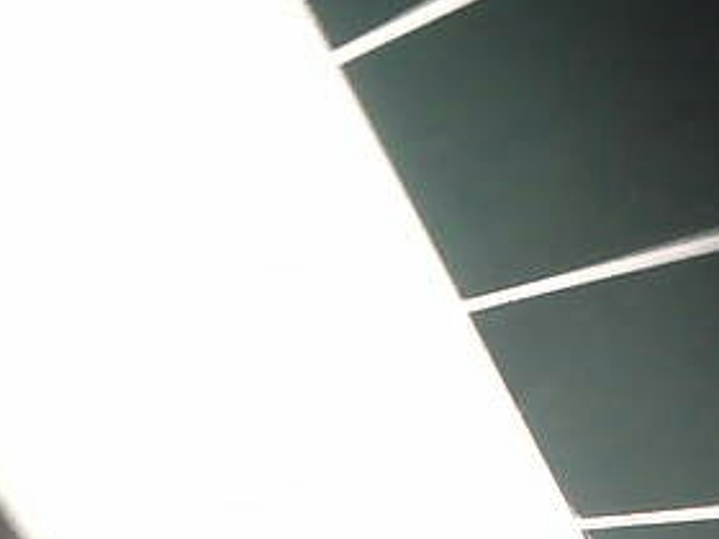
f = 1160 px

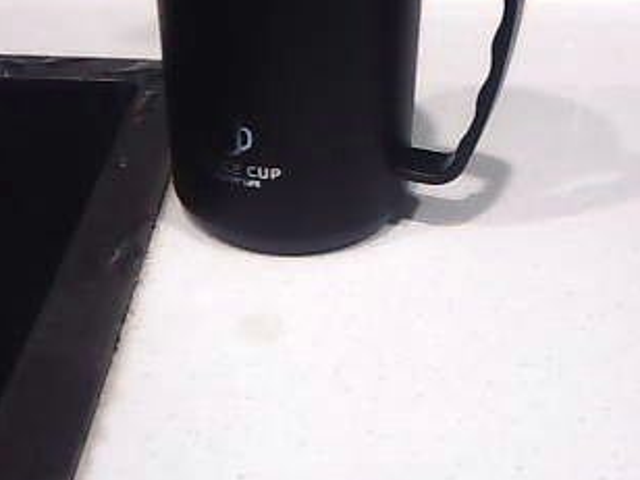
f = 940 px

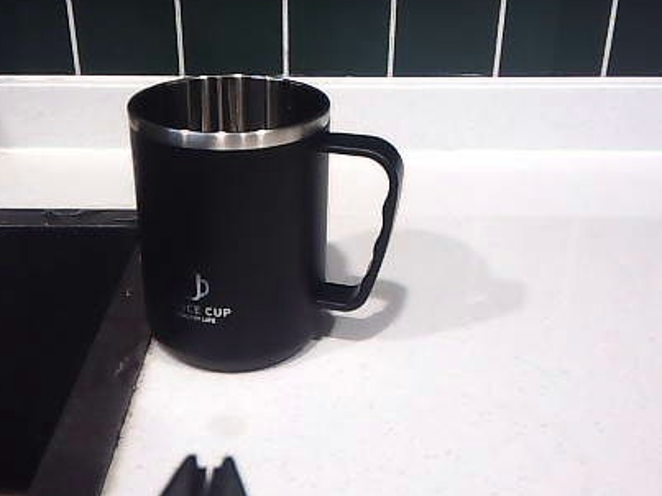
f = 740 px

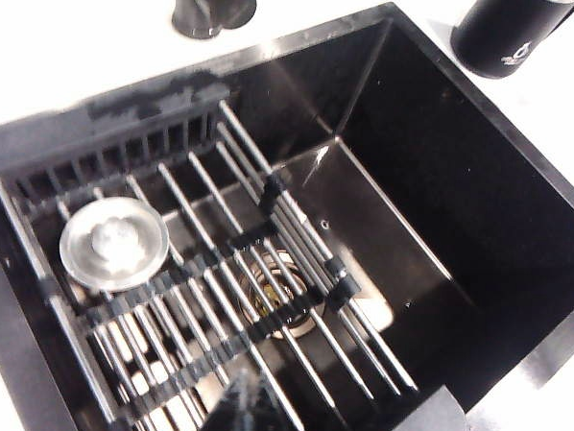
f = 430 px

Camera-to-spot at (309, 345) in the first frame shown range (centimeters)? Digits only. 33.8
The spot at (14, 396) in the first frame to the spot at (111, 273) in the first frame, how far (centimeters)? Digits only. 4.7
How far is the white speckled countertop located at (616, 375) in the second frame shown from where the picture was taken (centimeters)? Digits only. 26.5
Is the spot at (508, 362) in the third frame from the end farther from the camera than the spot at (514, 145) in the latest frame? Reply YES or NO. NO
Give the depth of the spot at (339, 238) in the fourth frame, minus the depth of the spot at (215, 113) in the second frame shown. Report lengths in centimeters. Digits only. 30.7
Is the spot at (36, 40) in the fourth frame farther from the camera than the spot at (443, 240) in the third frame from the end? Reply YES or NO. YES
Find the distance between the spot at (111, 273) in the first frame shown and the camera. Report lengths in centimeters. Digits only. 30.4
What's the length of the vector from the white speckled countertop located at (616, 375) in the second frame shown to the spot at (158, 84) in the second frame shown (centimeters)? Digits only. 23.8
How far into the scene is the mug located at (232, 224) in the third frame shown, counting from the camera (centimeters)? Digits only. 29.0
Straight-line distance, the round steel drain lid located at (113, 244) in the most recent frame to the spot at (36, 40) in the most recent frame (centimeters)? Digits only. 20.0
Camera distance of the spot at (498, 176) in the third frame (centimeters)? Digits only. 52.6
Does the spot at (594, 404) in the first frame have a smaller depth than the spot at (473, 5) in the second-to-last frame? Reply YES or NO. YES
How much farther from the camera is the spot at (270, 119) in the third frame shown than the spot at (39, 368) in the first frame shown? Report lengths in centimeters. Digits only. 6.7
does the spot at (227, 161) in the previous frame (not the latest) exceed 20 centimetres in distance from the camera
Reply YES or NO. YES
